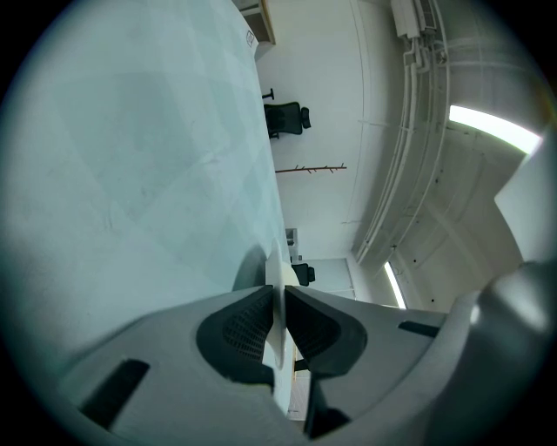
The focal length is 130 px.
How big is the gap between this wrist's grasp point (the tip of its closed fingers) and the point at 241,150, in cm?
13.4

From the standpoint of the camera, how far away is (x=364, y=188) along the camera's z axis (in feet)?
8.203

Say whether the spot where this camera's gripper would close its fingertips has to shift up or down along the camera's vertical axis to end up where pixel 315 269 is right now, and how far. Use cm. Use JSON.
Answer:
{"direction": "down", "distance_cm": 132.8}

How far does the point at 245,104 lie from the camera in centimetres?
12.4

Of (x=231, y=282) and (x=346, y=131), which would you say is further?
(x=346, y=131)

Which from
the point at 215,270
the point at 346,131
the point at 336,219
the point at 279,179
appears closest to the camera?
the point at 215,270

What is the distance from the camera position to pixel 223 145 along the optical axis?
8.7 cm

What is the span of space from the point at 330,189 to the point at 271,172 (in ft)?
8.603

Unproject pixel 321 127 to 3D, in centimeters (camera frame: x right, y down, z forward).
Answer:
(70.6, -156.4, 183.4)

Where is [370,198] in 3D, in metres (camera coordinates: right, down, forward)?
(2.101, -0.559, 2.637)

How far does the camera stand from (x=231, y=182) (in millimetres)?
102

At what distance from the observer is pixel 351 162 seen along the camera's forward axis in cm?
217.4

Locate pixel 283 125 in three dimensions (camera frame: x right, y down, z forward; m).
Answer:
(0.065, -1.368, 1.596)

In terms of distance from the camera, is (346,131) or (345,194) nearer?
(346,131)

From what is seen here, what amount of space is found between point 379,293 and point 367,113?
4037 mm

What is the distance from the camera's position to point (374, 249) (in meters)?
3.334

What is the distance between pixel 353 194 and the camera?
2.618 metres

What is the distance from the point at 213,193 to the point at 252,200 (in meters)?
0.072

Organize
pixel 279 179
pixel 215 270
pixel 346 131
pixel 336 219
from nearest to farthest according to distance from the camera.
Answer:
pixel 215 270 < pixel 346 131 < pixel 279 179 < pixel 336 219

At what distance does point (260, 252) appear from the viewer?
0.556 ft

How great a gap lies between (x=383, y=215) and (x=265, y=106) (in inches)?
111.11

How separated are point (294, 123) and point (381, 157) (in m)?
1.821

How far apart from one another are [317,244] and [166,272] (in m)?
3.923

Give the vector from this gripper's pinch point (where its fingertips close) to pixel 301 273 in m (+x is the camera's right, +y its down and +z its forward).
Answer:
(0.458, 0.995, 2.442)

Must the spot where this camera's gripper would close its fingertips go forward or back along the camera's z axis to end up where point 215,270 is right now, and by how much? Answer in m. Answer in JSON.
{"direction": "back", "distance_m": 0.033}

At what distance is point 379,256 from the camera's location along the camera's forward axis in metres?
3.127

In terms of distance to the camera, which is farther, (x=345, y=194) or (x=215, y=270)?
(x=345, y=194)
